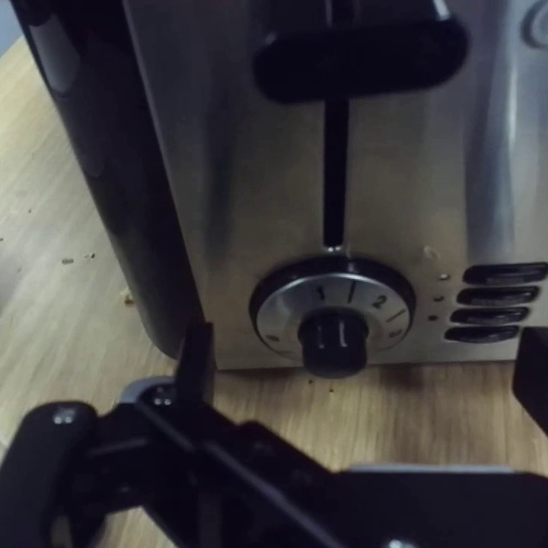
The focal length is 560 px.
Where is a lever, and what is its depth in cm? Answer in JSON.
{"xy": [359, 60], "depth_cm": 10.6}
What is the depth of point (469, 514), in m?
0.086
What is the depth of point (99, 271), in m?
0.255
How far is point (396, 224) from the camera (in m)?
0.143
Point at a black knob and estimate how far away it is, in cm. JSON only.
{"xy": [335, 343], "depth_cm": 16.0}
